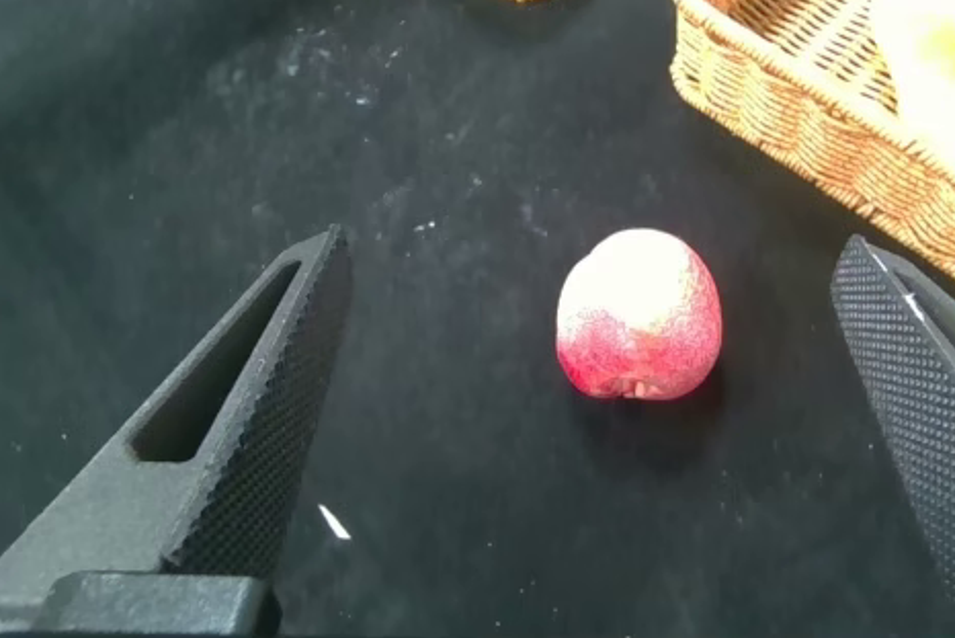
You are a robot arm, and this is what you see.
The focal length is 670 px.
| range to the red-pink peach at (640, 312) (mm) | 250 |
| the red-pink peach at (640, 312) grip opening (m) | 0.07 |
